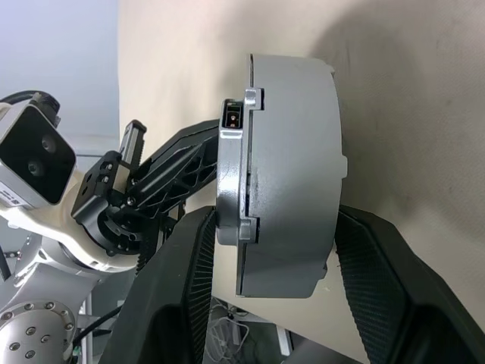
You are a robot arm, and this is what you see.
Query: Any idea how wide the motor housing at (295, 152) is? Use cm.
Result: about 3.6 cm
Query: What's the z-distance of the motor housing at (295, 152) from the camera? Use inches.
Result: about 3.2 in
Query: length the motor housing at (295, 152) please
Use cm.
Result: about 8.0 cm
